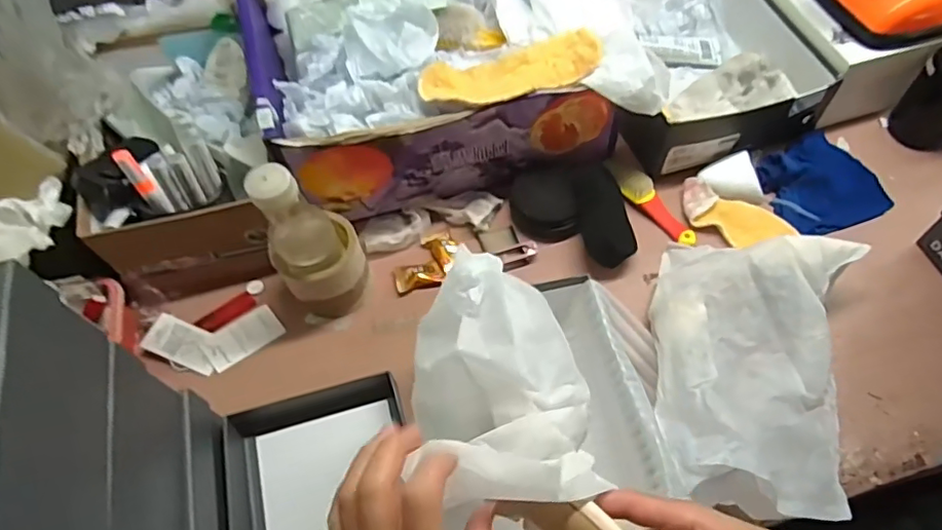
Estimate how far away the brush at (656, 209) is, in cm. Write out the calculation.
Opposite edges: (615, 166), (682, 245)
Actual size across the line of sight ≈ 12.9 cm
Size in pixels = √((682 - 615)² + (245 - 166)²) = 104 px
Focal length ≈ 570 px
Depth = focal length × actual size / size in pixels = 570 × 12.9 / 104 = 70.7 cm
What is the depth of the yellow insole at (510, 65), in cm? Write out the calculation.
Opposite edges: (418, 93), (602, 50)
Actual size across the line of sight ≈ 20.4 cm
Size in pixels = √((602 - 418)² + (93 - 50)²) = 189 px
Depth = focal length × actual size / size in pixels = 570 × 20.4 / 189 = 61.5 cm
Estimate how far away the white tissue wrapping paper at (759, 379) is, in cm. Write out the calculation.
Opposite edges: (770, 239), (768, 522)
Actual size across the line of sight ≈ 28.9 cm
Size in pixels = √((770 - 768)² + (522 - 239)²) = 283 px
Depth = focal length × actual size / size in pixels = 570 × 28.9 / 283 = 58.2 cm
